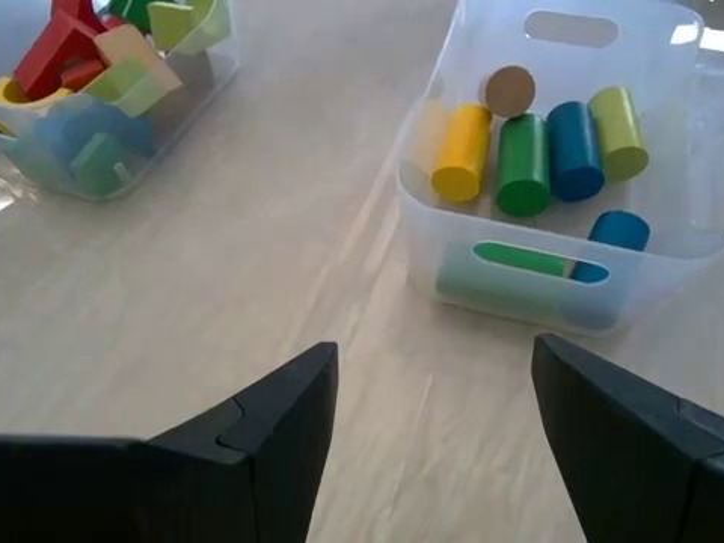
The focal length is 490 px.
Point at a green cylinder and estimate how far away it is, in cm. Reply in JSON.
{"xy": [522, 157], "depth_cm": 28.1}
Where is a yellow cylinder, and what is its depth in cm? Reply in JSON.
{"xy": [457, 174], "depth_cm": 28.5}
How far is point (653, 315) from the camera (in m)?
0.260
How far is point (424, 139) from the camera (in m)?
0.314
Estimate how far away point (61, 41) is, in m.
0.333
